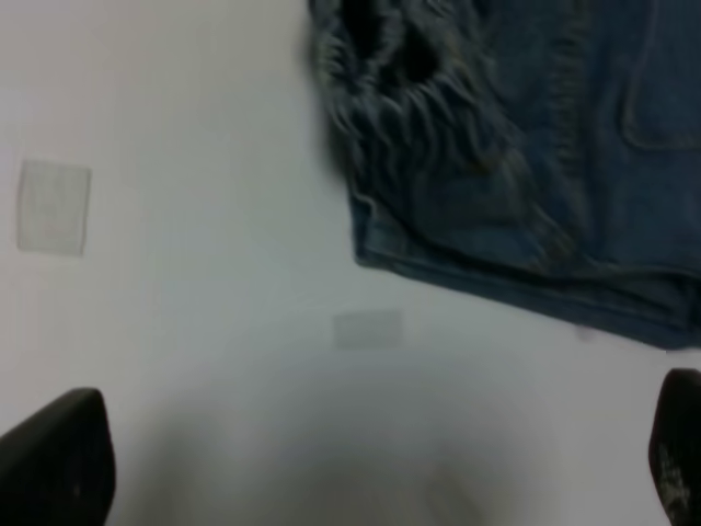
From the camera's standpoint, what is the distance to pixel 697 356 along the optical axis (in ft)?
0.763
